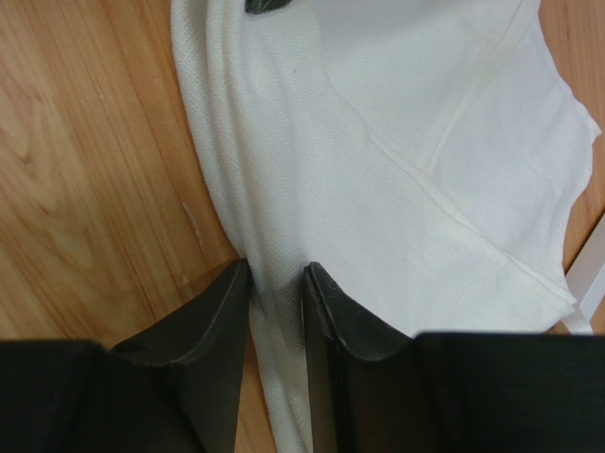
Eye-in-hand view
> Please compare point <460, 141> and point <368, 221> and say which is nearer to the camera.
Point <368, 221>.
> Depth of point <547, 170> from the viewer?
28.7 centimeters.
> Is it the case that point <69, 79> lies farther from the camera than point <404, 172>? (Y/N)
N.
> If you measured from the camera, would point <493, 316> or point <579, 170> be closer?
Point <493, 316>.
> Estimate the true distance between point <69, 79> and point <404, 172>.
14.4 centimeters.
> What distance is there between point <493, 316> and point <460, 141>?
10.5 centimeters.
